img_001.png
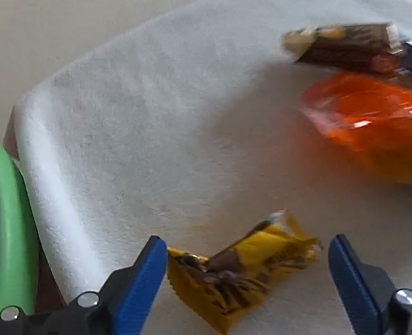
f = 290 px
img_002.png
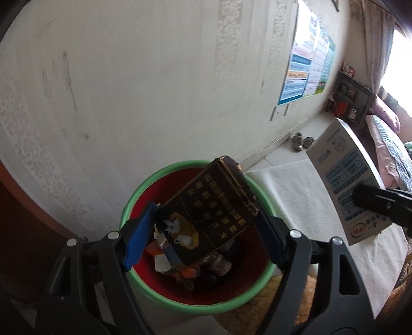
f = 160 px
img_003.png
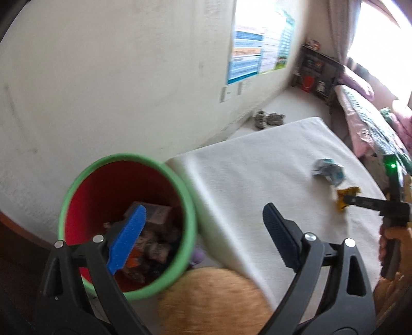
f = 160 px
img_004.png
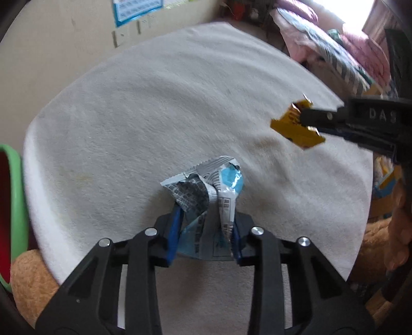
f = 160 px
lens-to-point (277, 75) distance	235 mm
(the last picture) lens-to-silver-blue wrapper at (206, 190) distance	100 mm
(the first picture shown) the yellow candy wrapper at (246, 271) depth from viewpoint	117 mm
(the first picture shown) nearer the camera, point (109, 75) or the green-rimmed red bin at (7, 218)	the green-rimmed red bin at (7, 218)
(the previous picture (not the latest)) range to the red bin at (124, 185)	302 mm
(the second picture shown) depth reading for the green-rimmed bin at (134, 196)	234 mm
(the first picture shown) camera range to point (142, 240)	161 mm
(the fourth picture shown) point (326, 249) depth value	126 mm
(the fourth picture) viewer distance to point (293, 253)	62 mm
